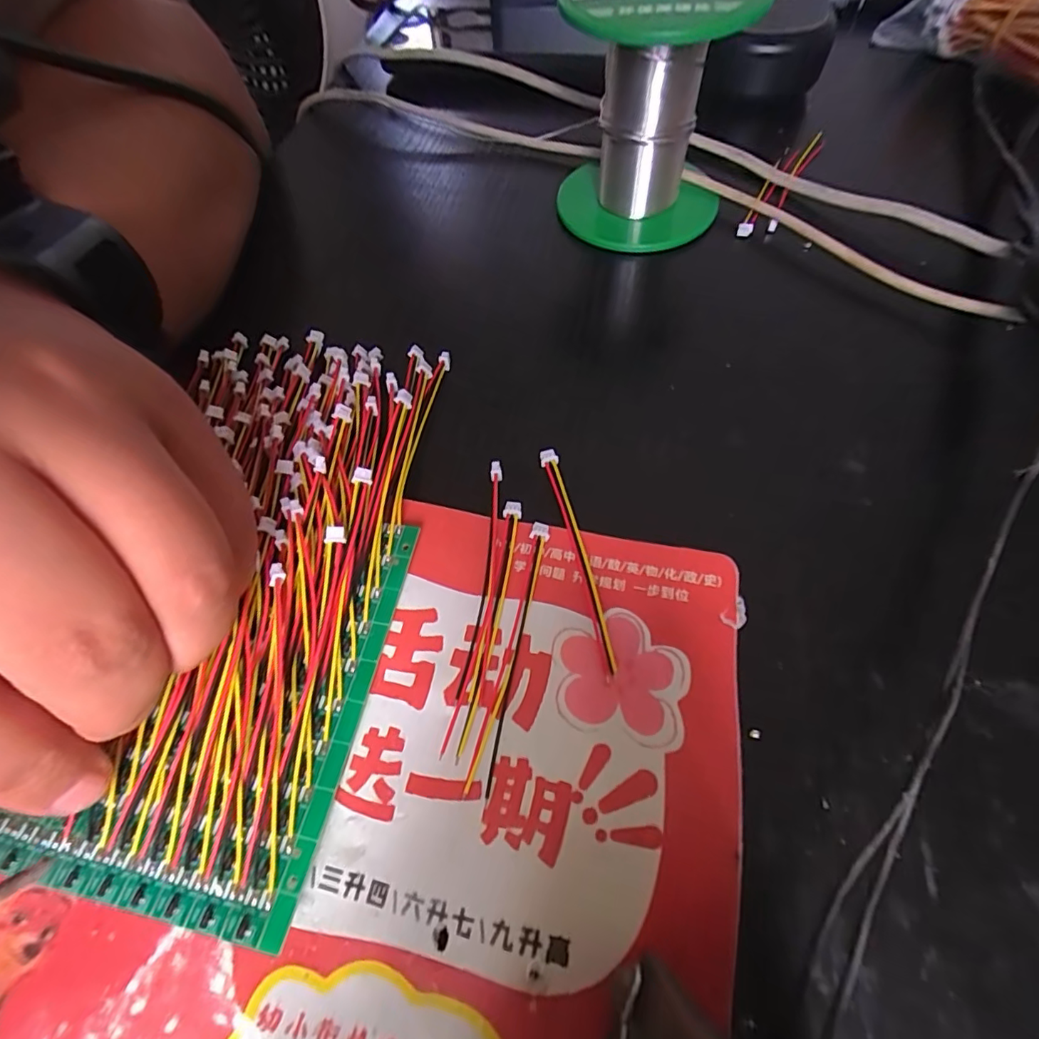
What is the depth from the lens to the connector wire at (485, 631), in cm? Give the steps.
Edges: (520, 506), (455, 757)
Physical size across the line of sight ≈ 7.1 cm
Size in pixels = √((520 - 455)² + (757 - 506)²) = 259 px
Focal length ≈ 510 px
Distance from the camera = focal length · physical size / size in pixels = 510 · 7.1 / 259 = 14.0 cm
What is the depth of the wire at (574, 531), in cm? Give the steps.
Edges: (546, 449), (614, 675)
Physical size across the line of sight ≈ 6.9 cm
Size in pixels = √((614 - 546)² + (675 - 449)²) = 236 px
Distance from the camera = focal length · physical size / size in pixels = 510 · 6.9 / 236 = 14.9 cm
